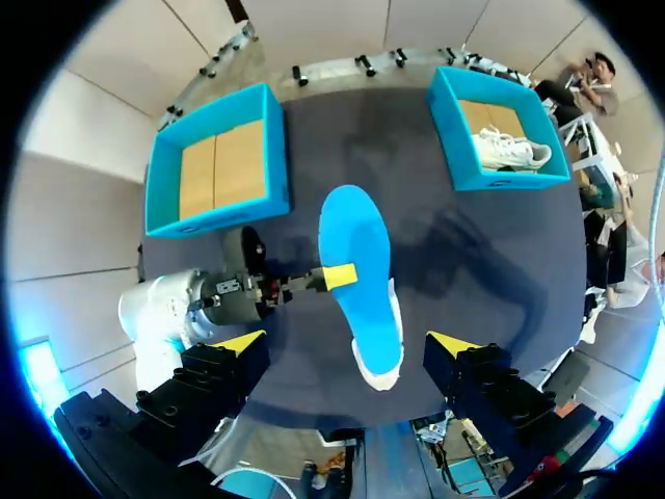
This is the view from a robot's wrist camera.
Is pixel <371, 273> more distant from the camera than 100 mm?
Yep
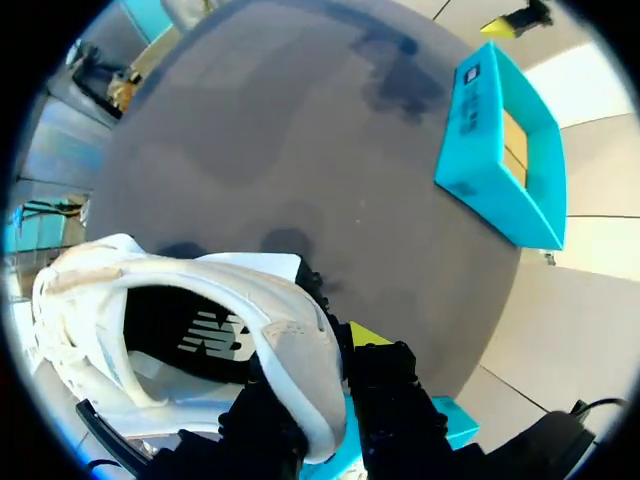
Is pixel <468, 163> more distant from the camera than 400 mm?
Nope
